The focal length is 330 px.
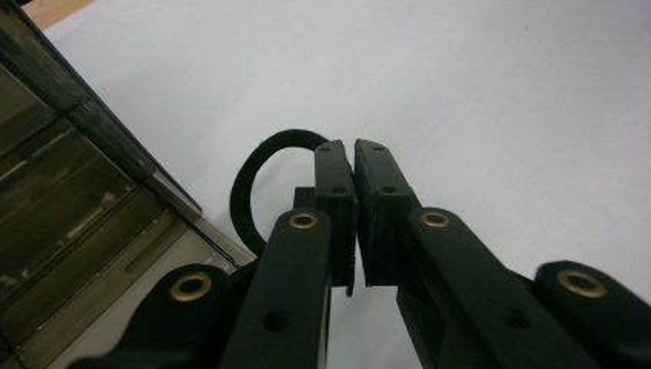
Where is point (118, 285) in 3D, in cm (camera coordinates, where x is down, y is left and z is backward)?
(3.9, 7.9, -12.7)

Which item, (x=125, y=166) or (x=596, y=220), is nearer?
(x=125, y=166)

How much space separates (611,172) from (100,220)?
0.644ft

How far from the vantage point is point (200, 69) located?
0.634 ft

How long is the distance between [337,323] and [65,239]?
0.299 ft

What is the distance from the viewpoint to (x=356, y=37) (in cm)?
19.6

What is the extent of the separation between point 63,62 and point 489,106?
6.45 inches

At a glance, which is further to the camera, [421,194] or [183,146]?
[183,146]

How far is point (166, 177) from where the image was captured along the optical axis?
0.12 metres

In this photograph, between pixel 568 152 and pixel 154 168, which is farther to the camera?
pixel 568 152

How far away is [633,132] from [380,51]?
0.12 meters

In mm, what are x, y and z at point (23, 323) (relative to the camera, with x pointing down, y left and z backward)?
(47, 102, -112)

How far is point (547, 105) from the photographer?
15.9 cm

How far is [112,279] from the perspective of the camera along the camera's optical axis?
12.9 centimetres

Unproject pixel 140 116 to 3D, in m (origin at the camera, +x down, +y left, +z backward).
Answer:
(-0.036, 0.098, -0.177)

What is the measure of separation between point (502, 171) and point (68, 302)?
0.18m

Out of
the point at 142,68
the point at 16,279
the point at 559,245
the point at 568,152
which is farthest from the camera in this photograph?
the point at 142,68

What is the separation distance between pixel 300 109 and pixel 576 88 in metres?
0.14

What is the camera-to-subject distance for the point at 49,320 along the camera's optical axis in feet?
0.40

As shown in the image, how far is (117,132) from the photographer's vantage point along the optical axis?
93 mm

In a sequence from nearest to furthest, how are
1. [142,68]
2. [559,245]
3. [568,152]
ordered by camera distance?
[559,245], [568,152], [142,68]

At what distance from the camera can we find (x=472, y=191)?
0.453 feet

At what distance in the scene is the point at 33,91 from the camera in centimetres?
7.4
